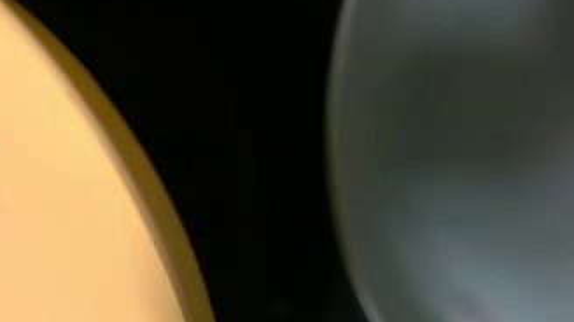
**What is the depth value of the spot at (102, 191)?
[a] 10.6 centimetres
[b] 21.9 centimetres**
[a] 10.6 centimetres

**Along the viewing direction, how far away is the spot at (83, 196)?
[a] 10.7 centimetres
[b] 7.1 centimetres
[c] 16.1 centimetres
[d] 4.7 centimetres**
[a] 10.7 centimetres

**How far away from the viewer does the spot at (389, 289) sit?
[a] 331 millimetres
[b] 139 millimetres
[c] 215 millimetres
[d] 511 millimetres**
[b] 139 millimetres

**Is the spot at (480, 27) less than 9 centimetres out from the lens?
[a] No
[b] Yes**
[a] No

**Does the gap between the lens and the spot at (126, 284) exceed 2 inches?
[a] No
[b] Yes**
[b] Yes

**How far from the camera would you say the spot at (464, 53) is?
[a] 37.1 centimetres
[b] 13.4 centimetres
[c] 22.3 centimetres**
[b] 13.4 centimetres

